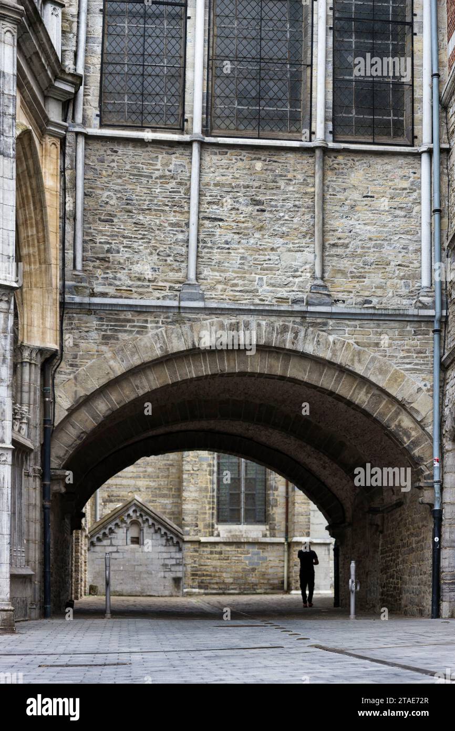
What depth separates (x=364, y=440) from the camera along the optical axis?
17906 mm

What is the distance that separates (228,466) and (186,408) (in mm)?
14534

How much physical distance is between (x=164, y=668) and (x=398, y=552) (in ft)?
35.4

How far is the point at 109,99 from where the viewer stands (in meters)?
16.1

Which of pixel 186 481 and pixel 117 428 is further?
pixel 186 481

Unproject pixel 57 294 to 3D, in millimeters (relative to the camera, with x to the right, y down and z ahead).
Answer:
(-2223, -924, 14891)

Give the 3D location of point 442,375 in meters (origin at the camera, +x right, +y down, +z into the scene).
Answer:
(2.94, 0.13, 15.62)

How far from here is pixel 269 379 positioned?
648 inches

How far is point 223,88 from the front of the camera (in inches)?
645

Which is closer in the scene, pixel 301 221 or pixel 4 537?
pixel 4 537

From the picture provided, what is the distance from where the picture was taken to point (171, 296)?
15.5 m

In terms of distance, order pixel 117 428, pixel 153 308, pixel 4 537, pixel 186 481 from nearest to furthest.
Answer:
pixel 4 537 → pixel 153 308 → pixel 117 428 → pixel 186 481

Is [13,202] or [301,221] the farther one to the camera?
[301,221]

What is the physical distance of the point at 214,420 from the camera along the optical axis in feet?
66.6

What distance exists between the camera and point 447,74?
52.8 ft

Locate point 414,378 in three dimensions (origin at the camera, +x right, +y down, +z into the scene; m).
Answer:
(2.56, 0.18, 15.61)

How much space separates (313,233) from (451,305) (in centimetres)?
216

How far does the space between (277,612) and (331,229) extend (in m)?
6.51

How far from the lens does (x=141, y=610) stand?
1961cm

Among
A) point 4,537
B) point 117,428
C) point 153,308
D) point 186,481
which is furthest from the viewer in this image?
point 186,481

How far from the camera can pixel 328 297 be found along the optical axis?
1569 centimetres

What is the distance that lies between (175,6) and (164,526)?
1847cm

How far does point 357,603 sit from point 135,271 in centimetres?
853
